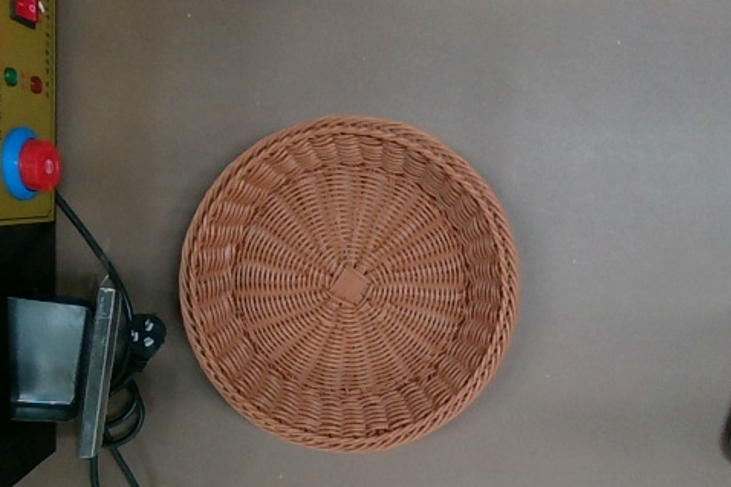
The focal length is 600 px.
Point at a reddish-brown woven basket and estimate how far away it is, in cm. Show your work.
Pixel: (350, 270)
Endpoints: (181, 284), (517, 284)
Apparent size = 517 − 181 = 336 px
Actual size ≈ 28.7 cm
Distance from the camera = focal length × actual size / apparent size = 600 × 28.7 / 336 = 51.2 cm
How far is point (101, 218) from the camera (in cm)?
55.1
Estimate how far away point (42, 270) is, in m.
0.529
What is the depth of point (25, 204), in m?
0.480
